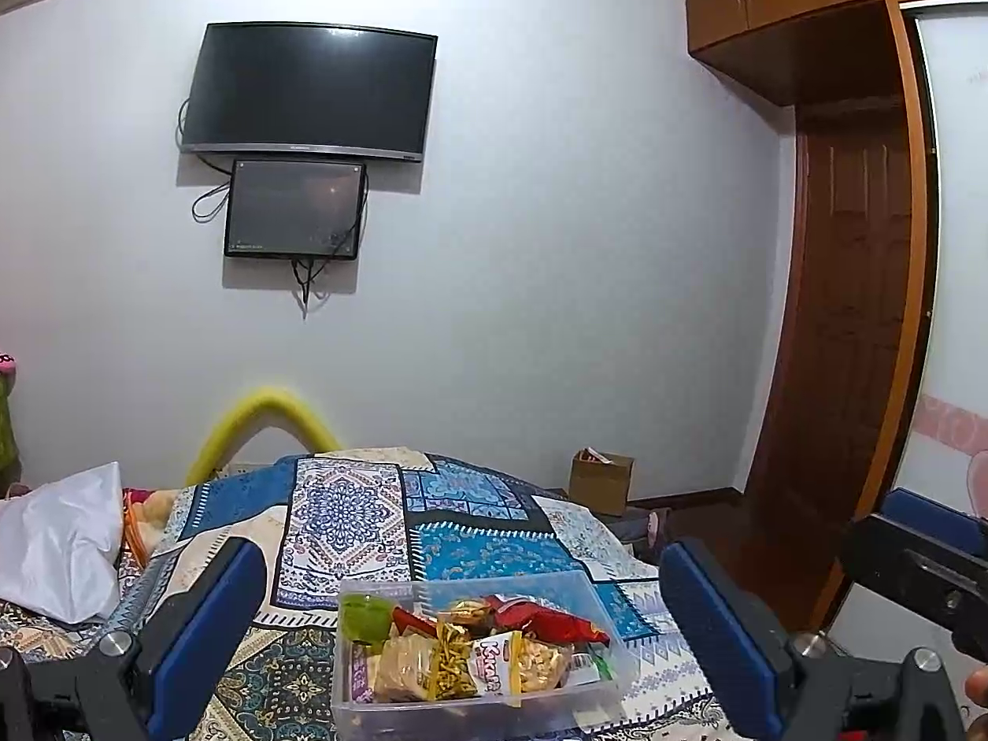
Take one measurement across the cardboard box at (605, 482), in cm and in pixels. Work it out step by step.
Physical span ≈ 19.9 cm
Opposite edges: (570, 477), (629, 486)
Apparent span = sqrt((629 - 570)^2 + (486 - 477)^2) = 60 px
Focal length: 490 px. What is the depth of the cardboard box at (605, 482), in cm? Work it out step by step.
Depth = focal length * physical span / apparent span = 490 * 19.9 / 60 = 162.5 cm
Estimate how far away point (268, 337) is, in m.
1.386
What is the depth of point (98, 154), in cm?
103.5
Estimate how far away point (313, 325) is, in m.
1.420
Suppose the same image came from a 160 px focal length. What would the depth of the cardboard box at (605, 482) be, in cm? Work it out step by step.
Depth = focal length * physical span / apparent span = 160 * 19.9 / 60 = 53.1 cm
